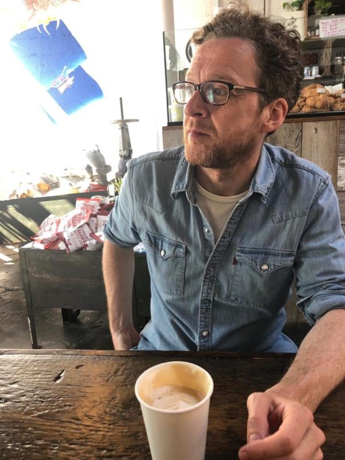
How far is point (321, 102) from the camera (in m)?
2.809
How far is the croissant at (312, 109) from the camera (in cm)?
280.7
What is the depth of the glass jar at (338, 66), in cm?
301.4
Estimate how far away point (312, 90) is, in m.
2.939
